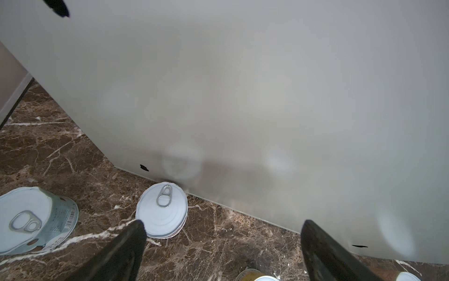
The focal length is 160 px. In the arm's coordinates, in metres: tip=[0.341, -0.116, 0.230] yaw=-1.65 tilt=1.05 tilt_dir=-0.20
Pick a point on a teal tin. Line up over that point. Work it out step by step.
Teal tin: pixel (38, 215)
Going straight down, the gripper lands at: (195, 242)
Error right in the image ≈ -0.210 m
Error up in the image ≈ 0.028 m
Image right, in the arm's axes = (cos(yaw), sin(yaw)) = (cos(-1.65), sin(-1.65)) = (-0.079, -0.997)
Image up, in the arm's axes = (-sin(yaw), cos(yaw)) = (0.997, -0.079)
Move = error right × image right + error up × image up = -0.210 × (-0.079, -0.997) + 0.028 × (0.997, -0.079) = (0.045, 0.207) m
Goal = tip + move = (0.341, -0.116) + (0.045, 0.207) = (0.386, 0.091) m
Distance to move = √(0.045² + 0.207²) = 0.212 m
Lined up to begin with (within 0.02 m)? 0.212 ≥ 0.02, so no
